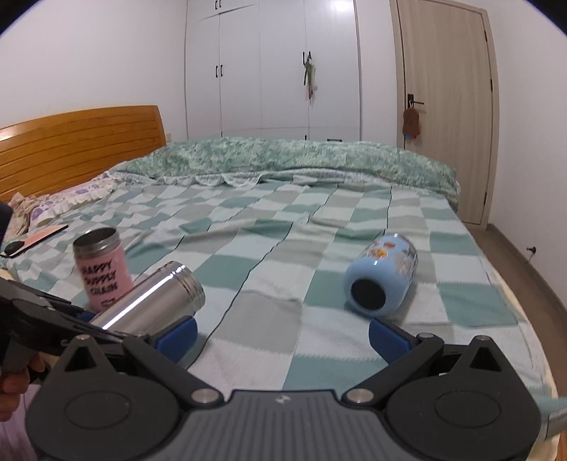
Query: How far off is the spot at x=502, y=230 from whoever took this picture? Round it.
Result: 162 cm.
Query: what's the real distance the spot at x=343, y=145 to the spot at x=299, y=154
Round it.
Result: 20 cm.
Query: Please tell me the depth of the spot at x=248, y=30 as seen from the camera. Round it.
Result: 177 cm.
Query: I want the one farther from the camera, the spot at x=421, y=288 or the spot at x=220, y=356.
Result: The spot at x=421, y=288.
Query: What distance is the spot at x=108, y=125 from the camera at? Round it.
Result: 145 cm.
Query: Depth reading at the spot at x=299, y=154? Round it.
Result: 107 cm.
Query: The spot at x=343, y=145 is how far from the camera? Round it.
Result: 106 cm.
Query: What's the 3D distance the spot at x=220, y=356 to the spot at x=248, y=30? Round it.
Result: 269 cm.
